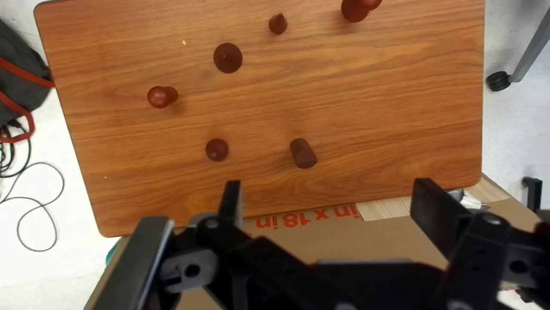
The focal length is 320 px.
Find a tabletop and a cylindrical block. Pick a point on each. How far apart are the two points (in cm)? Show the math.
Tabletop: pixel (387, 107), depth: about 45.9 cm
Cylindrical block: pixel (303, 153), depth: about 40.7 cm
Offset across the image: about 14.4 cm
Depth offset = 45.9 - 40.7 = 5.2 cm
Distance = sqrt(offset across the image^2 + depth offset^2) = sqrt(14.4^2 + 5.2^2) = 15.3 cm
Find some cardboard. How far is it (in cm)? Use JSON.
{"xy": [365, 239], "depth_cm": 43.6}
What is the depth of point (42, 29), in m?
0.421
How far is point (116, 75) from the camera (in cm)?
43.9
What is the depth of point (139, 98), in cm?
44.9
